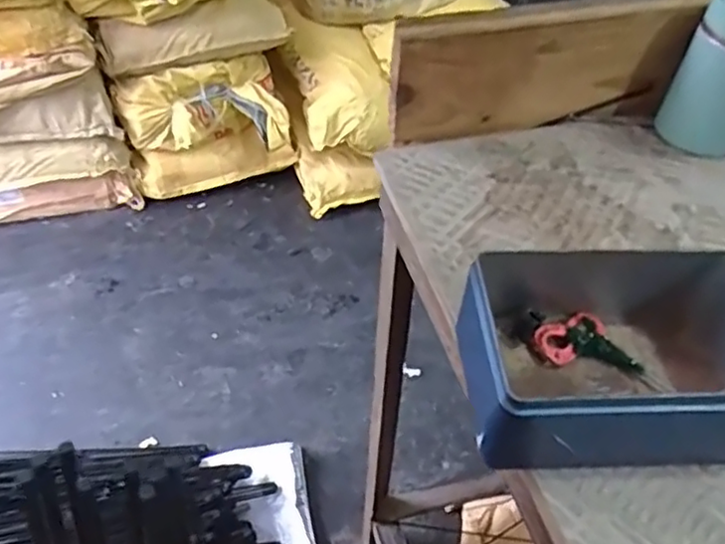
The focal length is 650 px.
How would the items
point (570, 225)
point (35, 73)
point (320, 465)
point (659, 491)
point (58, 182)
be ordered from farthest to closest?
point (58, 182) → point (35, 73) → point (320, 465) → point (570, 225) → point (659, 491)

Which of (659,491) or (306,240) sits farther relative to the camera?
(306,240)

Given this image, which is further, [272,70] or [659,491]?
[272,70]

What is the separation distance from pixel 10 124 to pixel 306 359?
2.887 feet

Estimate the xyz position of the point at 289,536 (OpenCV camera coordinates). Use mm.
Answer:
(-121, 439, 1085)

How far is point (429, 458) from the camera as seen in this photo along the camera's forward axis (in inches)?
47.88

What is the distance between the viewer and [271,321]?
4.760 ft

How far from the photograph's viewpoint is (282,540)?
3.571 ft

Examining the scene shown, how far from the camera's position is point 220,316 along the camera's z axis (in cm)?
146.7

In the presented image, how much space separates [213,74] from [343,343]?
0.72m

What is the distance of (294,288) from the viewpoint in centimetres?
156.5

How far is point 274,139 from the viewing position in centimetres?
152.8

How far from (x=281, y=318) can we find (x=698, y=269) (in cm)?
116.6

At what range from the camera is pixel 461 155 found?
0.50m

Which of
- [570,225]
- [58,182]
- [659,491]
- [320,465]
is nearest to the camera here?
[659,491]

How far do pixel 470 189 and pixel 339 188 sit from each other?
1204mm

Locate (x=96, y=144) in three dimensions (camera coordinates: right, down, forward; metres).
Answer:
(-0.647, -0.310, 1.553)

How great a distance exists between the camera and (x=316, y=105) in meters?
1.60

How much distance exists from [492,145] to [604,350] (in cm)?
20.3

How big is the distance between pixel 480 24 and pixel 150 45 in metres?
1.22

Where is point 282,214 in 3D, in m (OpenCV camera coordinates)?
(-0.209, -0.152, 1.691)

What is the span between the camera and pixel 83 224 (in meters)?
1.71

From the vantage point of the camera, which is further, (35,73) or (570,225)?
(35,73)
